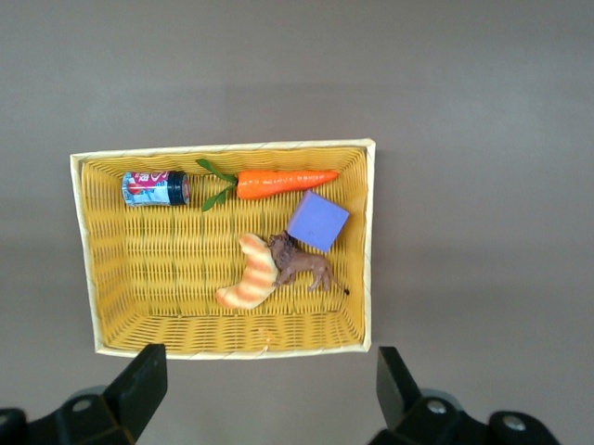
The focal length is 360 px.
The spot at <155, 299> — depth?
Answer: 551 mm
The spot at <297, 415> — depth?
Answer: 581 mm
The spot at <379, 393> — depth?
Answer: 144 mm
The spot at <540, 202> — depth?
Answer: 533 mm
The spot at <202, 309> — depth?
Answer: 554 mm
